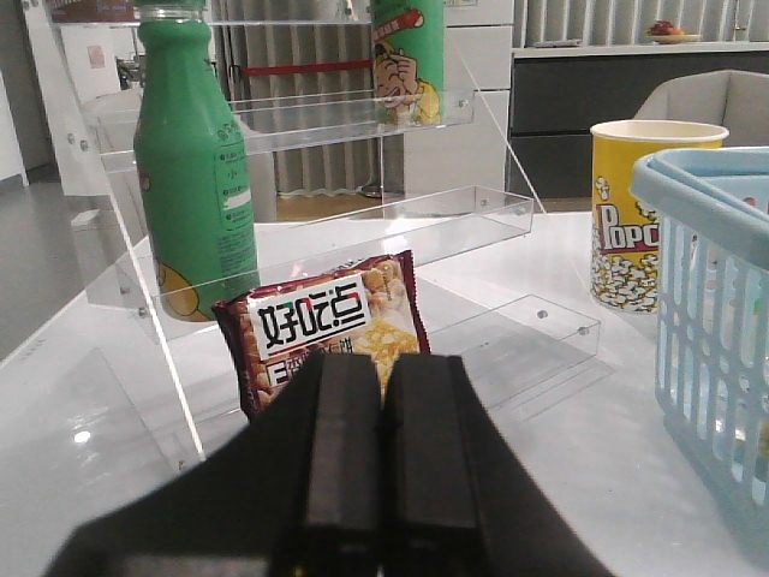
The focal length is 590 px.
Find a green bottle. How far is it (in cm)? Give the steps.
Position in the image: (194, 180)
Edge pixels: (136, 164), (246, 153)
Apparent size = √((246 − 136)² + (164 − 153)²) = 111 px
Physical size ≈ 6.4 cm
Depth = focal length × physical size ÷ apparent size = 590 × 6.4 ÷ 111 = 34.0 cm
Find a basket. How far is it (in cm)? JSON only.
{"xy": [709, 290], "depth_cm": 33.8}
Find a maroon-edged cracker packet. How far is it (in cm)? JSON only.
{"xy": [326, 326], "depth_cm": 37.1}
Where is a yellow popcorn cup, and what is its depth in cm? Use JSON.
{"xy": [631, 210], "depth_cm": 56.1}
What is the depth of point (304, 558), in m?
0.070
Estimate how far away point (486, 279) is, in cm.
69.9
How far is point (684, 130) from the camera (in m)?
0.581
